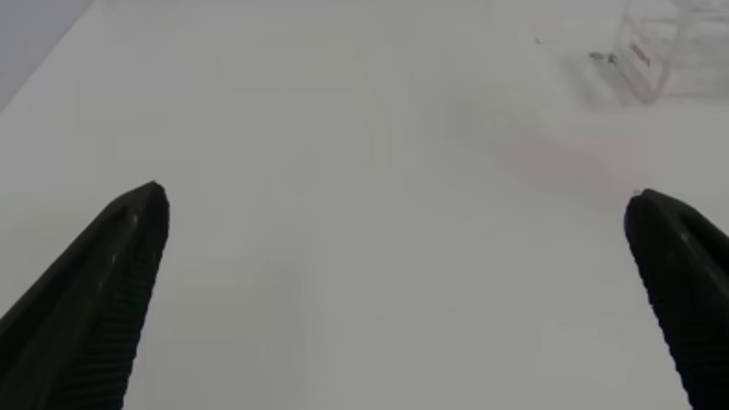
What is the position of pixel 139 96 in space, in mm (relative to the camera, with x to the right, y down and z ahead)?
(-171, -82, 447)

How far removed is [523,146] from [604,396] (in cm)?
17.9

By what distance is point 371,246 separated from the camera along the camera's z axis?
327 mm

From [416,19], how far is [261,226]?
279mm

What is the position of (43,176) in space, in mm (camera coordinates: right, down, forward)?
(-208, -18, 377)

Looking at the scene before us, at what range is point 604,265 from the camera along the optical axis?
31.6 cm

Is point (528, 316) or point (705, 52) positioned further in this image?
point (705, 52)

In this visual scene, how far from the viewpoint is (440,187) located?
14.35 inches

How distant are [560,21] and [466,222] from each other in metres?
0.273

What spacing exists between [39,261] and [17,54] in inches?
8.62

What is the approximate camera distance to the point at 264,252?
32.5 cm

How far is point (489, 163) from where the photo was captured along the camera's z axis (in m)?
0.381

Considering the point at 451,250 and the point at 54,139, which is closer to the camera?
the point at 451,250

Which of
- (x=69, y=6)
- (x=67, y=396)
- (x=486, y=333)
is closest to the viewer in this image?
(x=67, y=396)

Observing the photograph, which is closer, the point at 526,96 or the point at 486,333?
the point at 486,333

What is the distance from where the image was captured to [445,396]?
259 mm

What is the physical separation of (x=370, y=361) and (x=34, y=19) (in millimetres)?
408

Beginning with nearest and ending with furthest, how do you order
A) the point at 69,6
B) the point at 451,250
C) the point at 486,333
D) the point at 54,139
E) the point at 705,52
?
the point at 486,333, the point at 451,250, the point at 54,139, the point at 705,52, the point at 69,6

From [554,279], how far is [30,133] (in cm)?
36.1

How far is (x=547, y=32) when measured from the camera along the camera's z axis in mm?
511

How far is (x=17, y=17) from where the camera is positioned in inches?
17.95

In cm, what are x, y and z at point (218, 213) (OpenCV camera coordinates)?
(-8.6, 0.5, 34.9)

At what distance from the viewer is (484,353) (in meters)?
0.276
